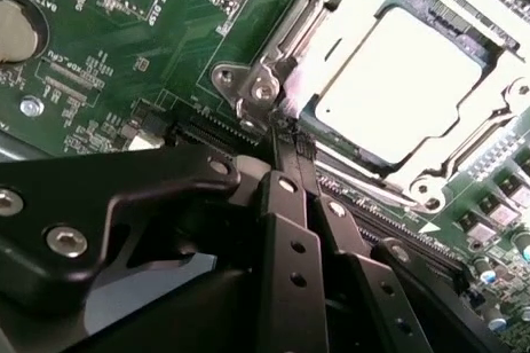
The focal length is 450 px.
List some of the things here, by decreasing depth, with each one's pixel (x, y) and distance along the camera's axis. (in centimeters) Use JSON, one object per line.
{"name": "cylindrical capacitor", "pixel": [491, 315], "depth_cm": 20.3}
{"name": "cylindrical capacitor", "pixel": [482, 266], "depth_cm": 18.8}
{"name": "silver screw", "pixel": [30, 106], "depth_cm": 15.8}
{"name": "silver screw", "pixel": [69, 242], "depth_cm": 7.1}

